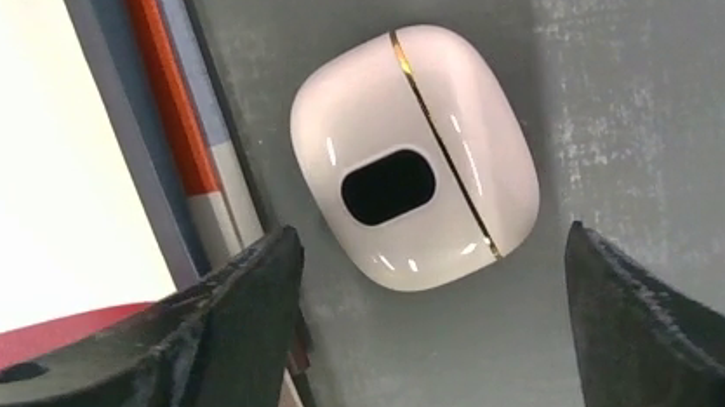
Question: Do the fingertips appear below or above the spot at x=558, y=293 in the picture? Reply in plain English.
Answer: The fingertips appear above the spot at x=558, y=293 in the picture.

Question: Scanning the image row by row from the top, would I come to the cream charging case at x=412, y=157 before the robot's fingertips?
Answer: Yes.

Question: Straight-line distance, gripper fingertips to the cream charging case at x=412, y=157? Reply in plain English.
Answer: The cream charging case at x=412, y=157 lies roughly 3.0 cm from the fingertips.

